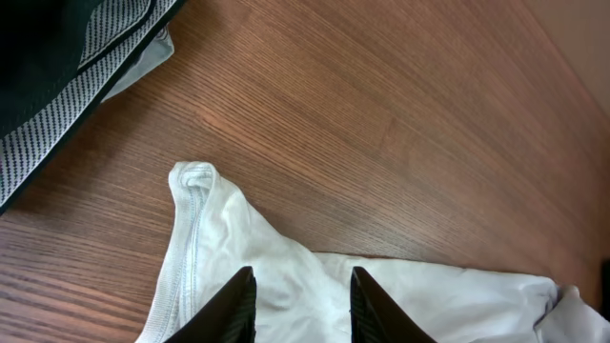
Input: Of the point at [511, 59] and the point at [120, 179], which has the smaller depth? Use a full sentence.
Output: Of the point at [511, 59] and the point at [120, 179], the lower depth value goes to the point at [120, 179].
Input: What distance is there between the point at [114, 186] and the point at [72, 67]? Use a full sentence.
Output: From the point at [114, 186] to the point at [72, 67] it is 7.8 cm.
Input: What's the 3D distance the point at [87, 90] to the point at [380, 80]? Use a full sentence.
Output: Going straight from the point at [87, 90] to the point at [380, 80] covers 24.1 cm.
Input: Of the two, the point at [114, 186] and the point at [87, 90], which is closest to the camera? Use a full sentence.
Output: Between the point at [114, 186] and the point at [87, 90], the one more in the foreground is the point at [87, 90].
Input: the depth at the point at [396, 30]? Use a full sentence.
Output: The point at [396, 30] has a depth from the camera of 31.3 cm.
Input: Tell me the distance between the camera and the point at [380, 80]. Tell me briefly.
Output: The point at [380, 80] is at a depth of 30.1 cm.
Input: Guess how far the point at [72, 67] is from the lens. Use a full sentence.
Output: Measured from the camera, the point at [72, 67] is 13.8 cm away.
